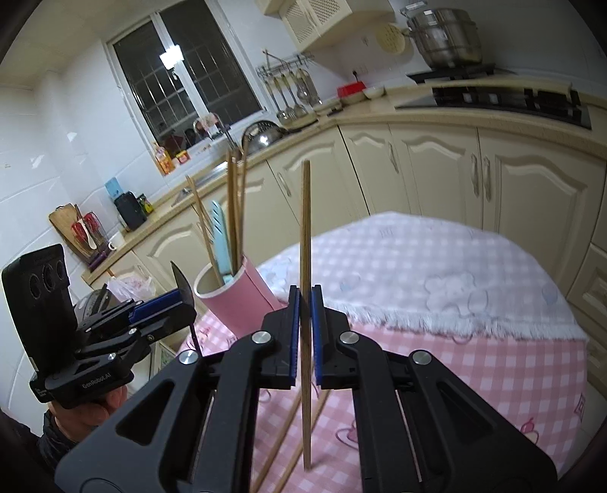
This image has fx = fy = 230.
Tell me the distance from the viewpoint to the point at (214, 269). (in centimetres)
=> 29.9 centimetres
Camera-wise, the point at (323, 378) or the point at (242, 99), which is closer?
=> the point at (323, 378)
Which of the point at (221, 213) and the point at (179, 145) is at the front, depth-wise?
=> the point at (221, 213)
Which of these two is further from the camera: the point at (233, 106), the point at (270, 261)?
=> the point at (233, 106)
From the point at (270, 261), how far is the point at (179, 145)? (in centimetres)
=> 149.9 centimetres
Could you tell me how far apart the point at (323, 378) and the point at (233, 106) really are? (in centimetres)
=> 182.5 centimetres
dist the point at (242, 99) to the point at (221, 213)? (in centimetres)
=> 160.7 centimetres
